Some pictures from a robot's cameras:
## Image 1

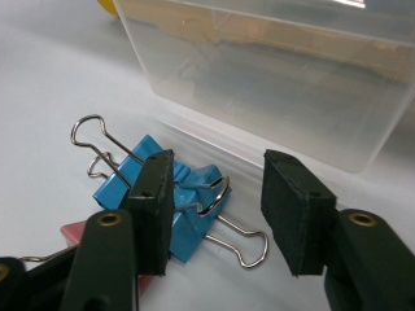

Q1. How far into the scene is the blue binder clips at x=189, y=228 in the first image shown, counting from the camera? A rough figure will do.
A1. 12 centimetres

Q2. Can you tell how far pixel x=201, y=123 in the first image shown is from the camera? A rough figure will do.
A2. 17 centimetres

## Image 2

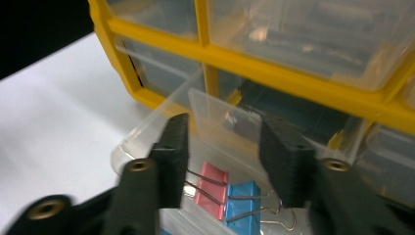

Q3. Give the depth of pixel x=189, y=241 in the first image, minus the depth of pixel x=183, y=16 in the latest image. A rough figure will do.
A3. -4 centimetres

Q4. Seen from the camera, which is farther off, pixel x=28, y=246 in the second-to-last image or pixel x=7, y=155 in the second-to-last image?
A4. pixel x=7, y=155 in the second-to-last image

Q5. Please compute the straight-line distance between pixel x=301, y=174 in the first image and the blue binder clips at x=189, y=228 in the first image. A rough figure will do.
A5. 6 centimetres

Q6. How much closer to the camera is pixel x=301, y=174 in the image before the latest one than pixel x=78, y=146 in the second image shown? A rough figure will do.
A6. 18 centimetres

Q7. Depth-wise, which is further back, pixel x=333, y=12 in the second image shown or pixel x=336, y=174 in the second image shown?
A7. pixel x=333, y=12 in the second image shown

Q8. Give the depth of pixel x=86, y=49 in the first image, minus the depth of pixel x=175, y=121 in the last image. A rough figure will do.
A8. 15 centimetres

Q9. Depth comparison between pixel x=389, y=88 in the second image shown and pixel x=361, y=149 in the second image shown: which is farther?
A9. pixel x=361, y=149 in the second image shown

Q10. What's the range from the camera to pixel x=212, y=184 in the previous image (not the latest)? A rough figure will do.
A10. 14 centimetres

